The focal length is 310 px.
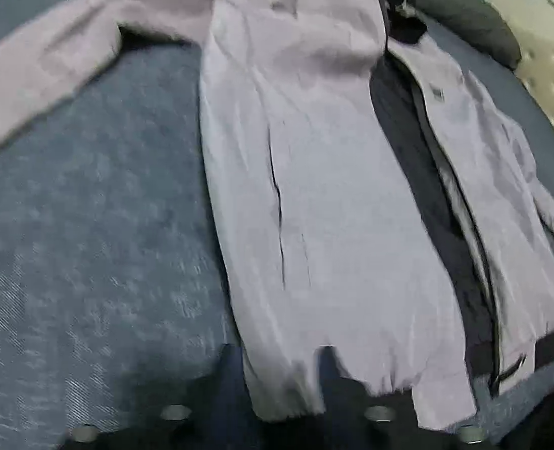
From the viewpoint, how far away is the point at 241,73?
0.890 feet

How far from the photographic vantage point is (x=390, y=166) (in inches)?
11.80

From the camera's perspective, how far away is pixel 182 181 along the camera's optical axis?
212 mm

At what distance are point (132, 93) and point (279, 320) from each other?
22.6 cm

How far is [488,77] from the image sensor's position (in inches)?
29.63

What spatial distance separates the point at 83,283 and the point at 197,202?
0.09 meters

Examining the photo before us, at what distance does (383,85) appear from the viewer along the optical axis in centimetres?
38.0

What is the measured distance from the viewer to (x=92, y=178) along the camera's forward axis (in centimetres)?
18.8

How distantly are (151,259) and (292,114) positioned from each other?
179 millimetres

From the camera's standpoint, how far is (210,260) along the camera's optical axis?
18.9 centimetres

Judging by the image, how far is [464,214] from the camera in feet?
1.01

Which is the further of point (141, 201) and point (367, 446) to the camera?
point (141, 201)

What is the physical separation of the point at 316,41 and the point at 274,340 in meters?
0.31

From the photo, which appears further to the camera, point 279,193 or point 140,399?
point 279,193

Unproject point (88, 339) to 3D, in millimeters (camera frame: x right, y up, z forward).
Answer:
(-106, -60, 141)

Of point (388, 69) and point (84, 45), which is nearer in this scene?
point (84, 45)

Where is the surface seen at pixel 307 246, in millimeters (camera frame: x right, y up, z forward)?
(21, -14, 209)

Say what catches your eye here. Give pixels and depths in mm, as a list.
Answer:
- bed (38, 281): 144 mm
